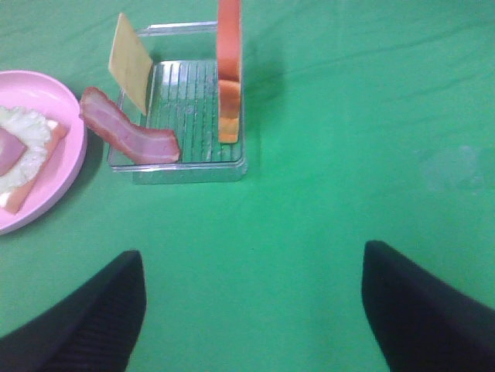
How big is the sideways gap from the hand to the plate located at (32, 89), and which way? Roughly is fine. Tell me briefly.

Probably 25 cm to the left.

left or right of the gripper, the bacon located at (145, 145)? Tell me briefly.

Left, no doubt.

